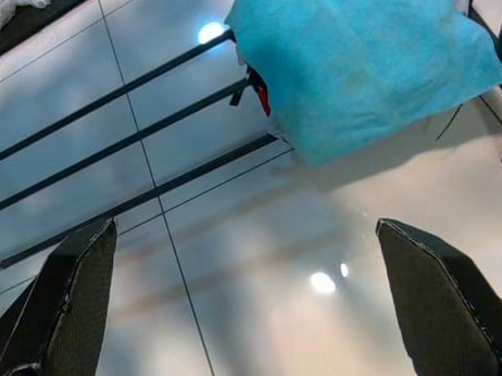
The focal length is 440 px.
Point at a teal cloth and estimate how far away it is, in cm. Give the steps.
Pixel: (361, 48)
Edge pixels: (267, 85), (452, 2)
Span in pixels = sqrt((452 - 267)**2 + (85 - 2)**2) = 203 px
Actual span ~ 25.5 cm
Depth = focal length * actual span / span in pixels = 440 * 25.5 / 203 = 55.3 cm
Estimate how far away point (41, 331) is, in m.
0.071
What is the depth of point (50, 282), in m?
0.082
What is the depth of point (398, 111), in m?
0.575
